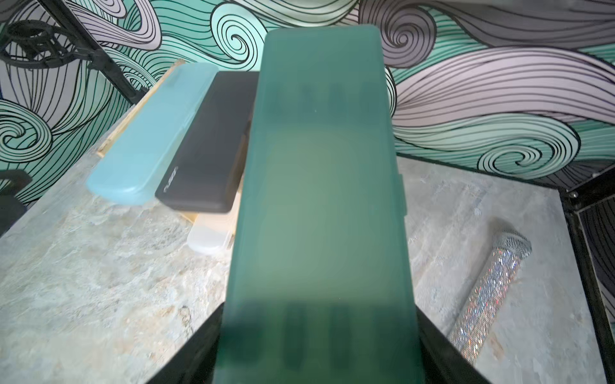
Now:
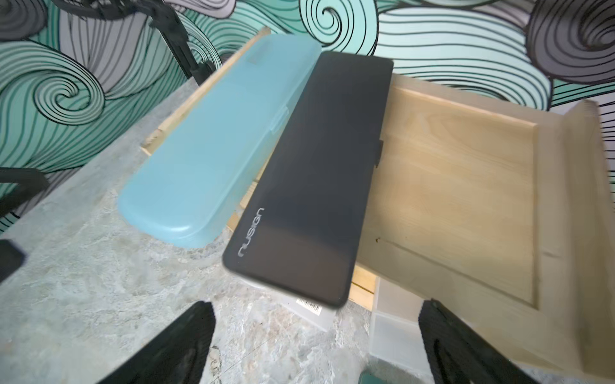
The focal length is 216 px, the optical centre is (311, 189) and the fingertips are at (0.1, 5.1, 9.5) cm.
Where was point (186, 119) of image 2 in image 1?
[127, 129]
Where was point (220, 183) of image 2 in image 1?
[153, 160]
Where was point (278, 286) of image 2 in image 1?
[187, 203]
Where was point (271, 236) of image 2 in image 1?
[182, 180]
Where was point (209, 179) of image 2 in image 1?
[144, 161]
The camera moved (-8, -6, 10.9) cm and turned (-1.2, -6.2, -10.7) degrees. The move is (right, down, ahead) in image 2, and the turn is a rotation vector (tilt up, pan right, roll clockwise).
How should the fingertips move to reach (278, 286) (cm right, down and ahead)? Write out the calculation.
Match in image 1: (187, 203)
Lens distortion: small
With the camera's turn undone = (187, 203) rotated by (1.2, 6.2, 10.7) degrees = (216, 178)
Disparity in y = 178 - 286 = -108 px
Pixels from centre = 178 - 189 = -11 px
Depth = (focal length * move down - pixels from centre * move ahead) / disparity = (216 * (-6) - (-11) * 10.9) / (-108) = (-1296 - (-119.9)) / (-108) = -1176.1 / (-108) = 10.9 cm
Right of the camera ≈ -1.7 cm
Down from the camera ≈ 4.6 cm
From the fingertips = (right, down, depth) - fingertips = (-1.7, 4.6, 10.9) - (0.1, 5.1, 9.5) = (-1.8, -0.5, 1.4) cm
Would closing now pinch that exact spot? maybe
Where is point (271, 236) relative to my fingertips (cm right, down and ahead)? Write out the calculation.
Match in image 1: (182, 180)
Lens distortion: small
With the camera's turn undone = (182, 180) rotated by (1.2, 6.2, 10.7) degrees = (216, 156)
Disparity in y = 156 - 236 = -80 px
Pixels from centre = 156 - 189 = -33 px
Depth = (focal length * move down - pixels from centre * move ahead) / disparity = (216 * (-6) - (-33) * 10.9) / (-80) = (-1296 - (-359.7)) / (-80) = -936.3 / (-80) = 11.7 cm
Right of the camera ≈ -2.2 cm
Down from the camera ≈ 2.4 cm
From the fingertips = (right, down, depth) - fingertips = (-2.2, 2.4, 11.7) - (0.1, 5.1, 9.5) = (-2.3, -2.7, 2.2) cm
Would closing now pinch that exact spot? no
